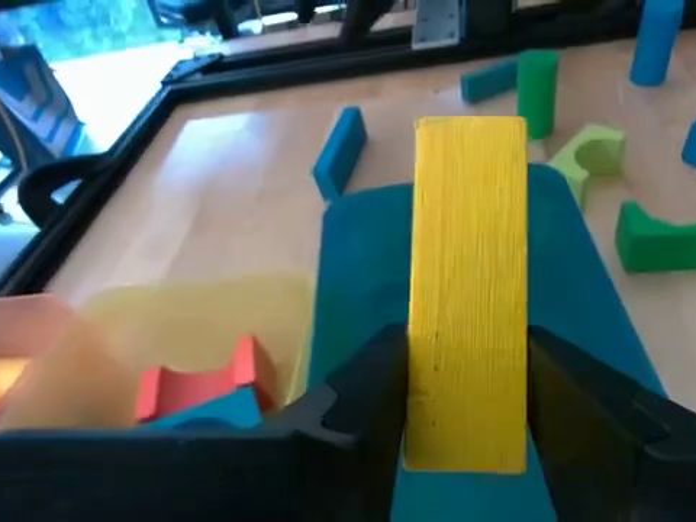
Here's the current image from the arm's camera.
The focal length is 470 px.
A gripper closing on the green bar at (538, 63) needs an opening of about 1.1 inches.
To grasp the yellow bar block at (467, 319), the gripper must open about 0.9 inches.
The estimated distance from the pale green block at (589, 157) to the green bar at (538, 63) is 3.2 inches.
When the green bar at (538, 63) and the yellow bar block at (467, 319) are compared by camera distance, the farther is the green bar.
The distance from the camera to the pale green block at (589, 157) is 12.6 inches.
